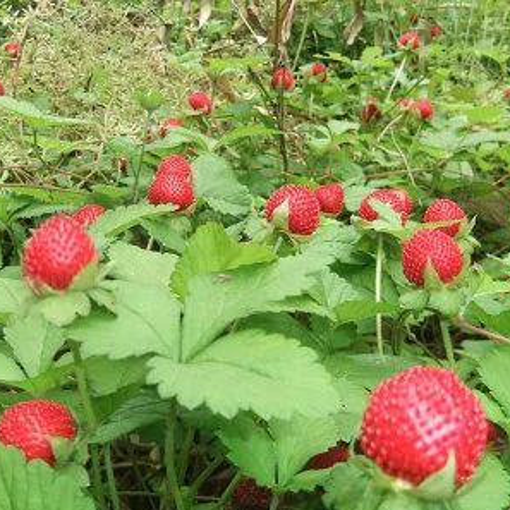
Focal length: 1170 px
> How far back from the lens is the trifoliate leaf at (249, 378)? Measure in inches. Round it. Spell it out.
six inches
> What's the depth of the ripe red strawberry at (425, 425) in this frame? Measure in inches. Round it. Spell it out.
five inches
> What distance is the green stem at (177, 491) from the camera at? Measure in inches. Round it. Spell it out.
seven inches
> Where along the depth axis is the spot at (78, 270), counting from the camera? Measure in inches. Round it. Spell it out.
six inches
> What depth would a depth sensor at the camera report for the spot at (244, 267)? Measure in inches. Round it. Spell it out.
seven inches
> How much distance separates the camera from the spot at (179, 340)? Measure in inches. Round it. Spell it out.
seven inches
